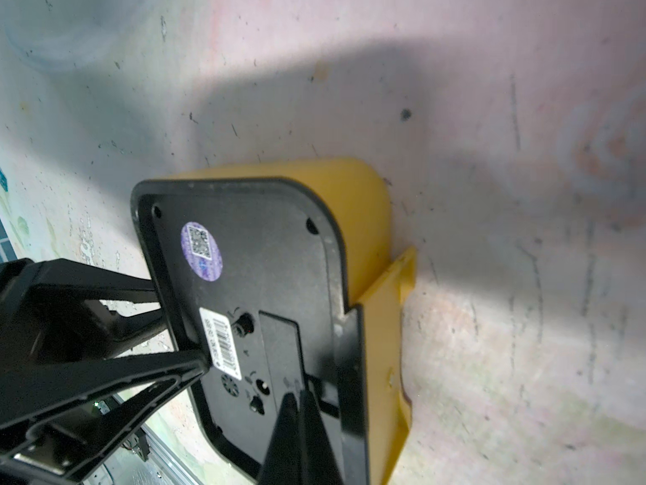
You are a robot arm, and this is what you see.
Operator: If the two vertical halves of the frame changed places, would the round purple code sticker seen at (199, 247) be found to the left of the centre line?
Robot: no
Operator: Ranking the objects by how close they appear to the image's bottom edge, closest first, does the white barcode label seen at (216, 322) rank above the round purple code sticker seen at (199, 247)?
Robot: yes
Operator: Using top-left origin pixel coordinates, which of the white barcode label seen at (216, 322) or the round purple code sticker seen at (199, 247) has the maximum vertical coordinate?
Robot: the white barcode label
